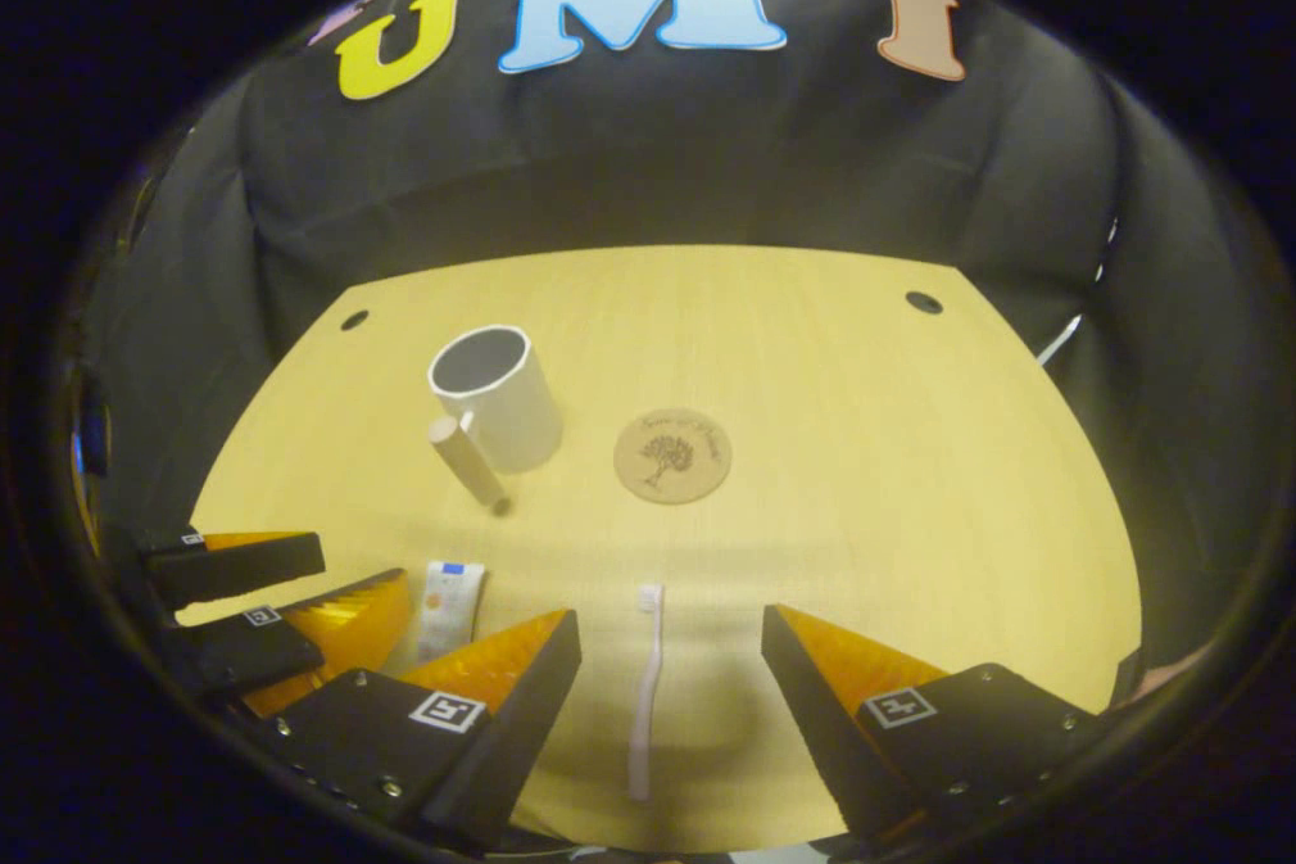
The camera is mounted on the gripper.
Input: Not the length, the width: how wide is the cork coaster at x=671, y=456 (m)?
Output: Approximately 0.094 m.
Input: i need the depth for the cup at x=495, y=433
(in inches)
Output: Close to 11.0 in.
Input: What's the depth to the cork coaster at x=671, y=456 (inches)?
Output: That's 13.0 in.
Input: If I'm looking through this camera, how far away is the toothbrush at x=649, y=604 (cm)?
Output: Maybe 24.7 cm.
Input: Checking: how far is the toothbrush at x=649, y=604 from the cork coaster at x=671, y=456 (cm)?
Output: I'd say 13.4 cm.
